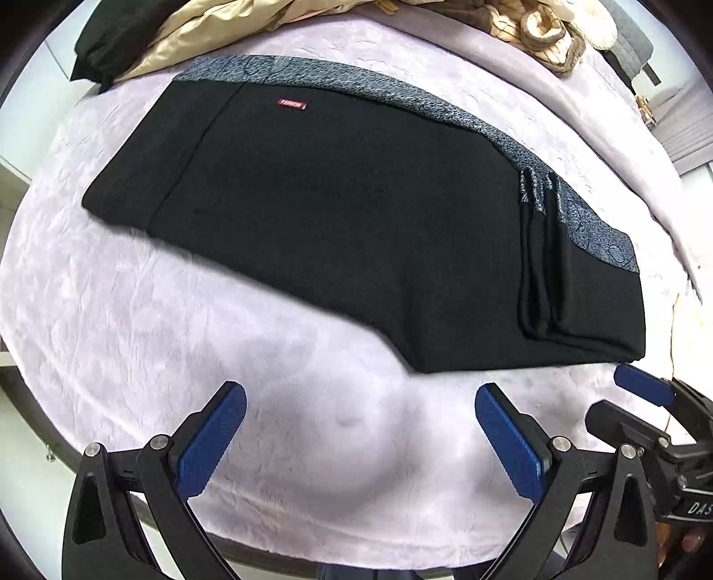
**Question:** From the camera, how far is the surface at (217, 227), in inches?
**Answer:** Close to 7.9 inches.

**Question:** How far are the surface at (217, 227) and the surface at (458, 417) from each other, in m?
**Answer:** roughly 0.261 meters

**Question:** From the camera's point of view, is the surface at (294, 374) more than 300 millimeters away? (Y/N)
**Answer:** N

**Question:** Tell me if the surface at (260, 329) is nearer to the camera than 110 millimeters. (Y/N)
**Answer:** N

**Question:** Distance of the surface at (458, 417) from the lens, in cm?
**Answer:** It's 21.6 centimeters away.

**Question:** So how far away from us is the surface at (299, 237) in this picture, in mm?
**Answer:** Its depth is about 208 millimeters.

